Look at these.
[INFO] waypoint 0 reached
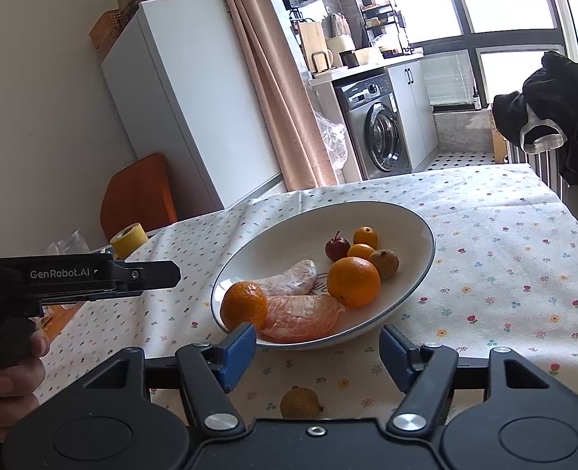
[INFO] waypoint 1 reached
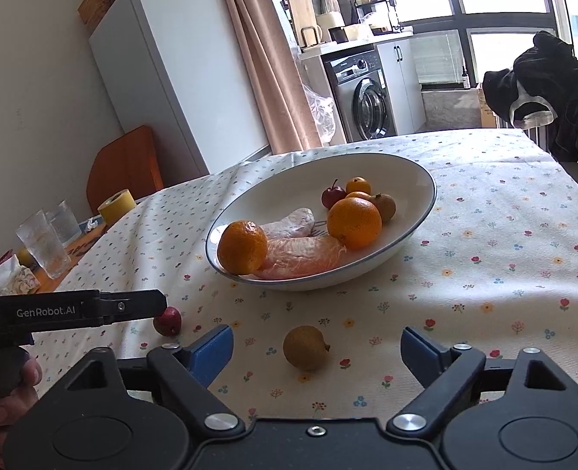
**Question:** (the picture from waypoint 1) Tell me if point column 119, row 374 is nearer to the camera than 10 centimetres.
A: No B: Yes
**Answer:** B: Yes

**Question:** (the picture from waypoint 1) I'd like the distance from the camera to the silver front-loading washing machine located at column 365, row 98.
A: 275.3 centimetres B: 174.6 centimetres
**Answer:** B: 174.6 centimetres

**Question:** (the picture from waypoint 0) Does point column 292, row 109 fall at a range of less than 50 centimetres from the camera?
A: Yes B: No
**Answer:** B: No

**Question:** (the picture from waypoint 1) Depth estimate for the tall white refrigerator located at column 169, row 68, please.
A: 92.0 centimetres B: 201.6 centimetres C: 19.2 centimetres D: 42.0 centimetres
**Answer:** A: 92.0 centimetres

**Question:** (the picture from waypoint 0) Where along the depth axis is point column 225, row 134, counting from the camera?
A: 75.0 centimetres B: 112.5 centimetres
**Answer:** B: 112.5 centimetres

